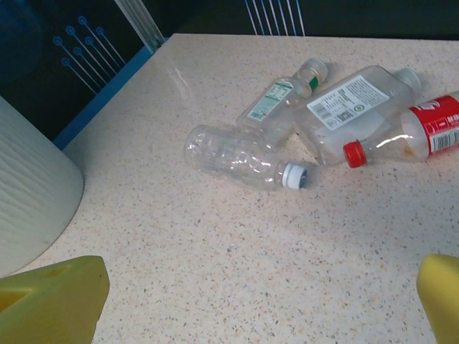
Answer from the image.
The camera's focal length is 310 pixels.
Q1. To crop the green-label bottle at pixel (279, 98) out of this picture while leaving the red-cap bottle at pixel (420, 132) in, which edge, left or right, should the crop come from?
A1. left

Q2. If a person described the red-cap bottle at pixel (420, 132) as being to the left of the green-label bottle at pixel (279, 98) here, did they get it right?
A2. no

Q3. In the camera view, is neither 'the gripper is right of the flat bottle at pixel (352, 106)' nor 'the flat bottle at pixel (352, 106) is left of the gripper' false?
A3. no

